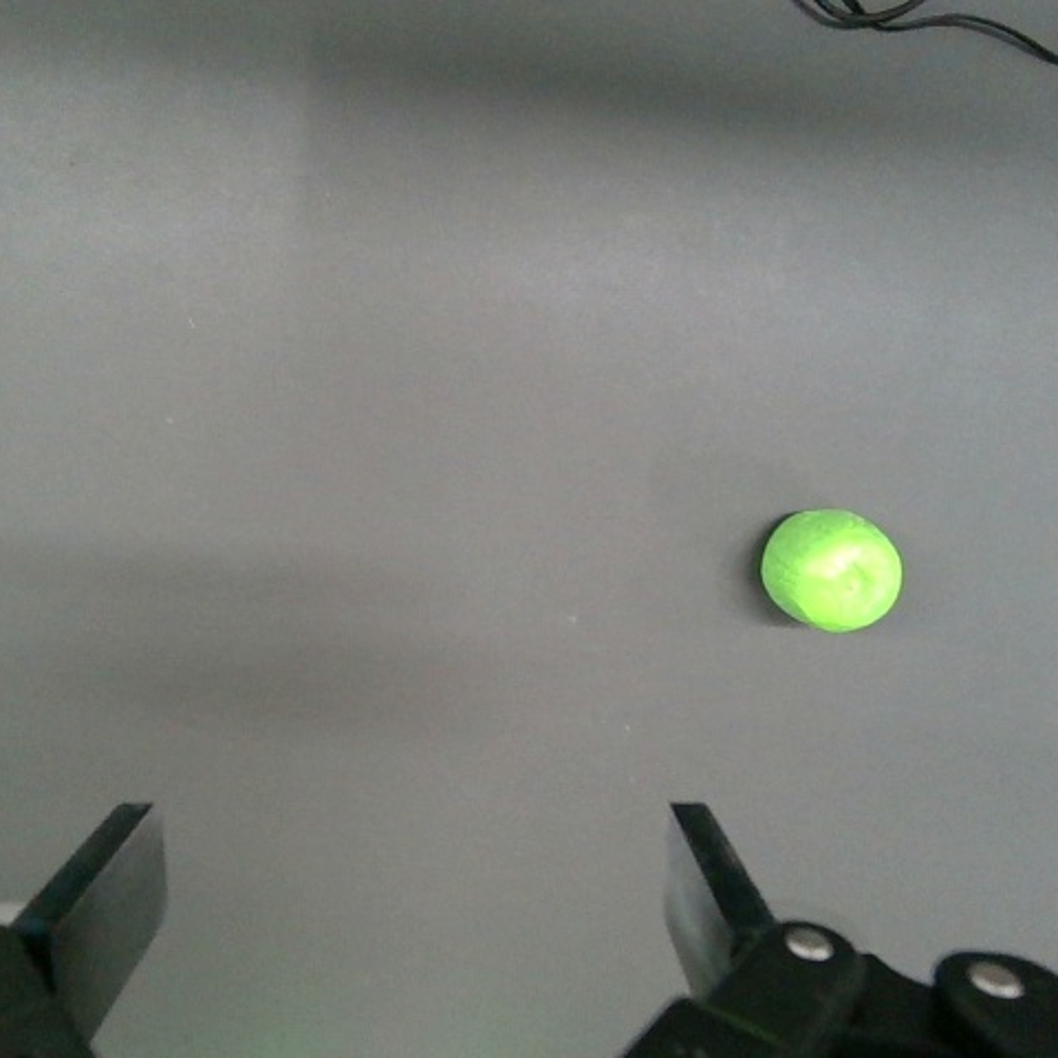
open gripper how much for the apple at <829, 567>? Just about 80 millimetres.
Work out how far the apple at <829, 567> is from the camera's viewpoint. 480 millimetres from the camera.
